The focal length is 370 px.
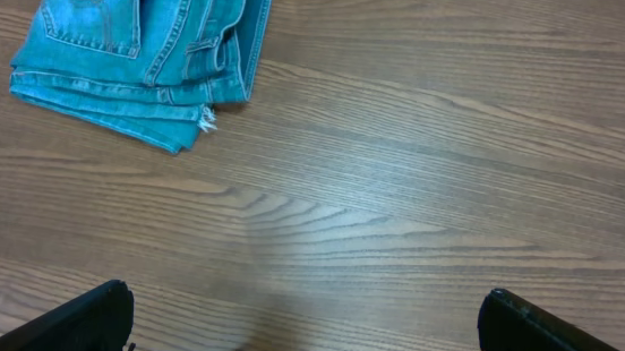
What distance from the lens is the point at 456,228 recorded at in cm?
42.5

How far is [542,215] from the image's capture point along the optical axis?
43.4 centimetres

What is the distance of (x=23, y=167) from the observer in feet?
1.34

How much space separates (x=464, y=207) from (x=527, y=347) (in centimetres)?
37.7

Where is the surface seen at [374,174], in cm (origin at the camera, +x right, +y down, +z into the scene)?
(7.2, -0.1, 43.1)

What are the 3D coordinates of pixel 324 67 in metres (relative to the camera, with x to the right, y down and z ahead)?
(0.015, -0.133, 0.453)

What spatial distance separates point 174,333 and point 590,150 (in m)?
0.53

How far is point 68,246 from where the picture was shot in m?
0.40

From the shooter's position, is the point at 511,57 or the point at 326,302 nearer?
the point at 326,302

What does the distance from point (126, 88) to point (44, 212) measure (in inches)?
6.49

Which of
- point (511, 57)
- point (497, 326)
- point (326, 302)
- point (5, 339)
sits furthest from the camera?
point (511, 57)

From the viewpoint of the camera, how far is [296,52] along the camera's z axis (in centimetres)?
45.4

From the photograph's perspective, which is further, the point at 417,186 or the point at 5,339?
the point at 417,186

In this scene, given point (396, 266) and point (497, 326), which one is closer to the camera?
point (497, 326)

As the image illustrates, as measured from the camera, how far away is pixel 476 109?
1.490ft

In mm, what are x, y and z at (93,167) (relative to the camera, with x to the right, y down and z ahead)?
(-249, -10, 413)

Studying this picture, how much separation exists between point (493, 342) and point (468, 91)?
1.387 ft

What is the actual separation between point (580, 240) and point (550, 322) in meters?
0.45

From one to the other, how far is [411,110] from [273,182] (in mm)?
189

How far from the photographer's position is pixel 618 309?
1.373 feet

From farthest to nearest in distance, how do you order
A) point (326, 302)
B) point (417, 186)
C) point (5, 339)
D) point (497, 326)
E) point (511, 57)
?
point (511, 57), point (417, 186), point (326, 302), point (497, 326), point (5, 339)

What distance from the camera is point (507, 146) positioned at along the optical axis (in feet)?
1.47

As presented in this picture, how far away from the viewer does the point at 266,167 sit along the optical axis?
16.74 inches
